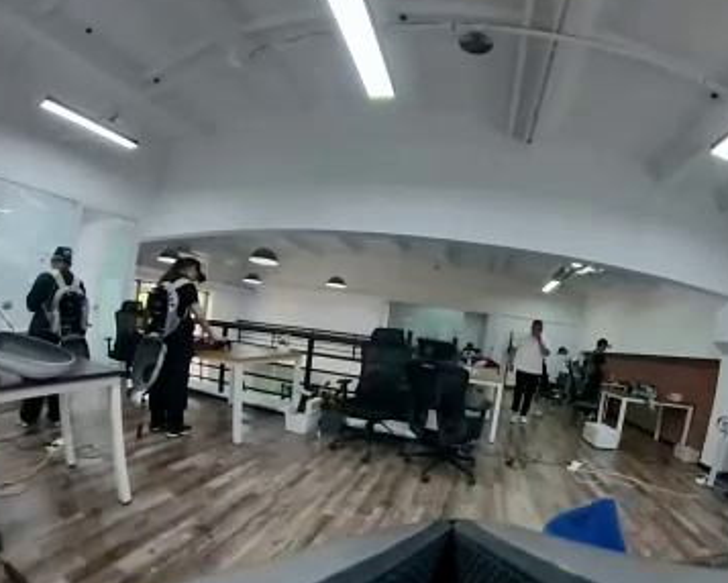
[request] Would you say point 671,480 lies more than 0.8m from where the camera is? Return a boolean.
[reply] true
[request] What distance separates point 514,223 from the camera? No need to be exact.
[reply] 2.9m
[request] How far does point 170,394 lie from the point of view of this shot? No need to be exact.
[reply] 2.6m
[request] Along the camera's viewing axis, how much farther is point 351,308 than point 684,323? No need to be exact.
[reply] 2.6m
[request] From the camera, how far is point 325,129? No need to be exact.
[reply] 3.8m
